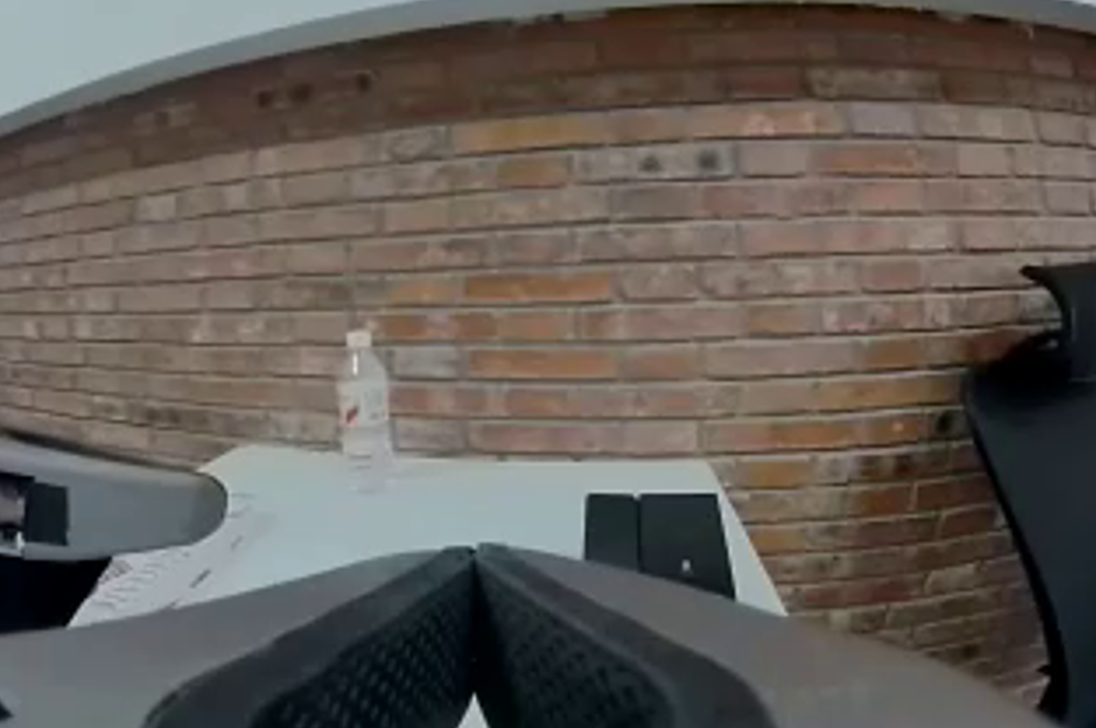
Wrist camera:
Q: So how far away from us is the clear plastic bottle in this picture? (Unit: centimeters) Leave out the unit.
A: 69.7
